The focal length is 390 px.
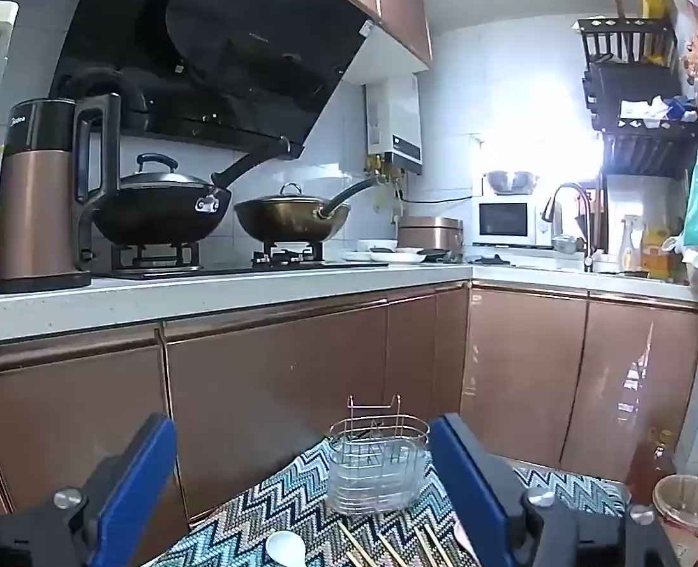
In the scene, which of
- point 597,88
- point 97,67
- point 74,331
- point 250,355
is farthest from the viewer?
point 597,88

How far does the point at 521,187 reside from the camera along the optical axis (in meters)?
1.749

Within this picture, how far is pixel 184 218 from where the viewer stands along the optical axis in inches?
27.25

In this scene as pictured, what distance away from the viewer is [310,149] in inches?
59.69

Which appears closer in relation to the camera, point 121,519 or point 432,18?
point 121,519

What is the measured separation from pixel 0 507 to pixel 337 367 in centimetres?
64.7

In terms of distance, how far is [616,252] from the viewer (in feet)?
4.964

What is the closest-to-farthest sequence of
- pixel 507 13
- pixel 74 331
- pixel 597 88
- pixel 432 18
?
pixel 74 331 → pixel 597 88 → pixel 507 13 → pixel 432 18

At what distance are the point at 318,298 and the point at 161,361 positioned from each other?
12.76 inches

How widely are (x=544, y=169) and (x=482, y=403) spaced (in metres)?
1.150

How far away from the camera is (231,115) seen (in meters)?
1.066

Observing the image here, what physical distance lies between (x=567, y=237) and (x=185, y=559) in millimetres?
1824

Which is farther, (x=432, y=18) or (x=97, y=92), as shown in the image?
(x=432, y=18)

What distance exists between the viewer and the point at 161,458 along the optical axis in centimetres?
10.0

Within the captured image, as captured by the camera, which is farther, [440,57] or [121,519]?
[440,57]

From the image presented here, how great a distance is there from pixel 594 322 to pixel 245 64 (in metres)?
1.315

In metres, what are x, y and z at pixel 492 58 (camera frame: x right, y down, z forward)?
(0.807, -1.226, 1.780)

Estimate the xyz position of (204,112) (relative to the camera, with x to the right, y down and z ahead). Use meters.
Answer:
(-0.401, -0.501, 0.997)

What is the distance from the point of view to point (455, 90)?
192.1 centimetres

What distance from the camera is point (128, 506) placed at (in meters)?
0.075

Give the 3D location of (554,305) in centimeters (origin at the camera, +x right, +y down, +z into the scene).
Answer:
(71.0, 6.5, 121.7)

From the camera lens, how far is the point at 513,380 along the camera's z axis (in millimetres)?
1313

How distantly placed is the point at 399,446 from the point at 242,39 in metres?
0.952
